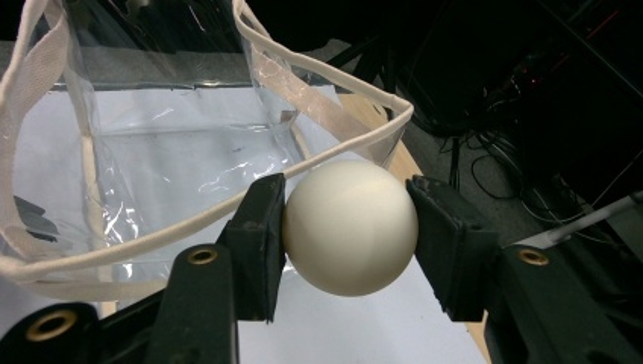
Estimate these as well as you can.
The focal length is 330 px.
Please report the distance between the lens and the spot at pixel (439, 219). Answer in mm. 79 millimeters
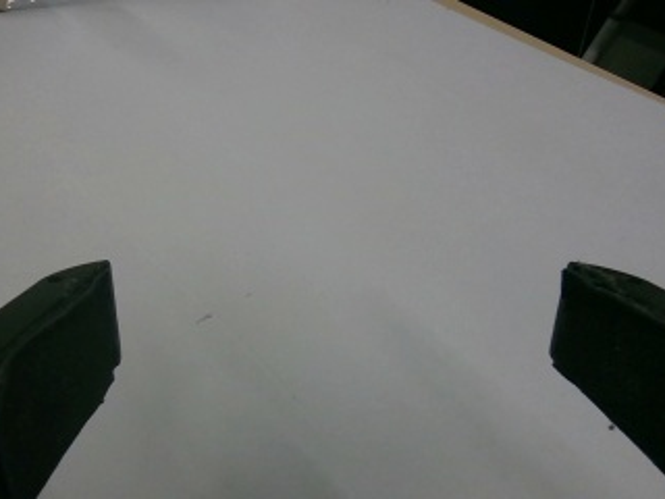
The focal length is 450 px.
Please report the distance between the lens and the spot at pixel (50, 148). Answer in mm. 195 millimeters
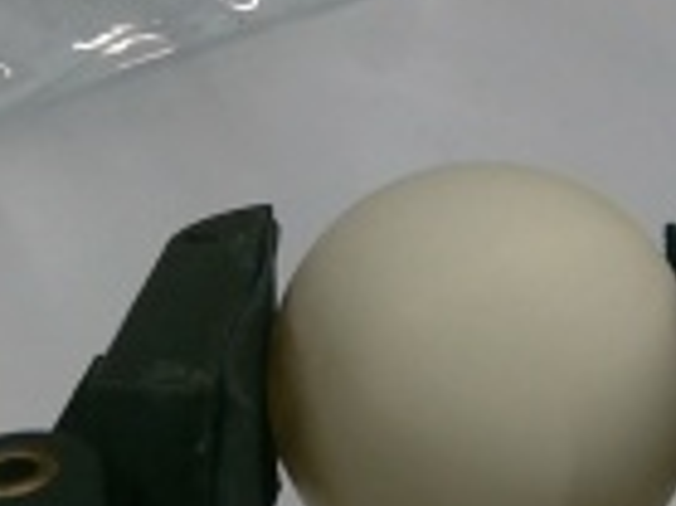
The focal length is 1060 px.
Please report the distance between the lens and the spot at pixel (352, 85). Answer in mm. 336 millimeters
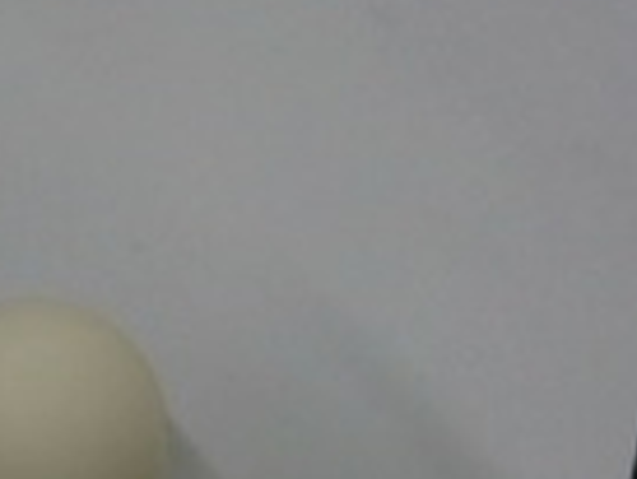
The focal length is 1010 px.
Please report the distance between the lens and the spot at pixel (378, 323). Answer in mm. 196 millimeters
